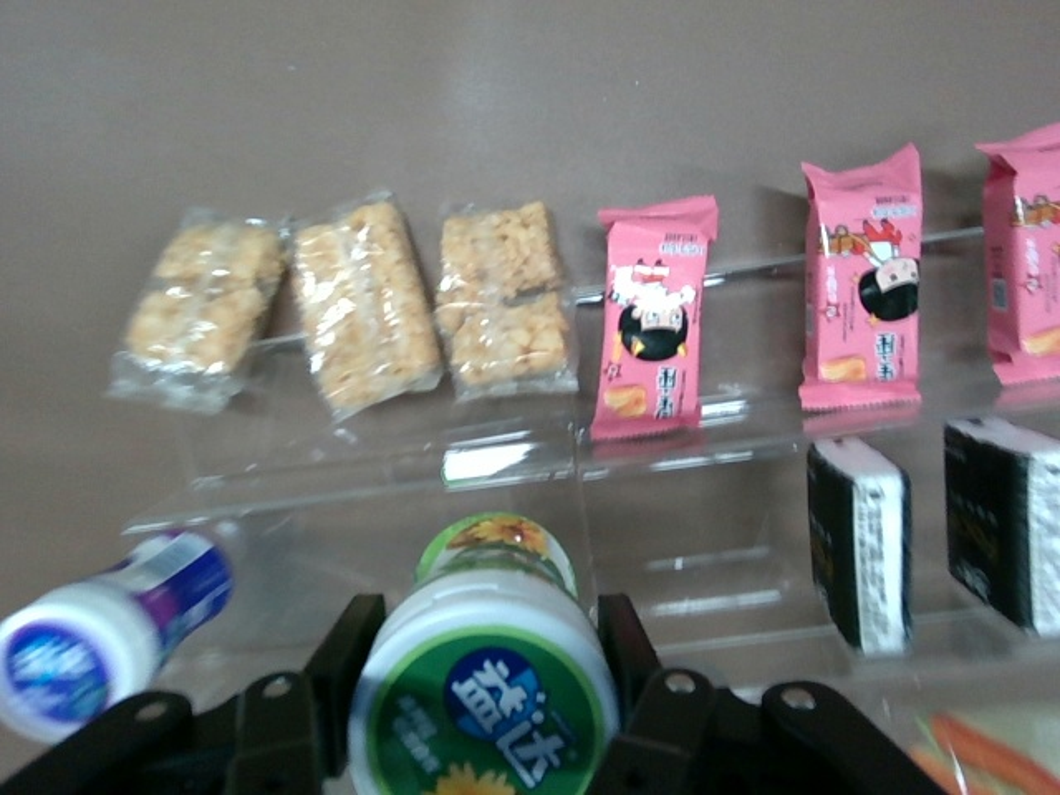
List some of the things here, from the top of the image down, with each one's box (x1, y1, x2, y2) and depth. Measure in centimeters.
1. pink snack packet: [977, 123, 1060, 384], 29.4 cm
2. pink snack packet: [800, 144, 923, 411], 29.8 cm
3. pink snack packet: [590, 195, 719, 441], 30.7 cm

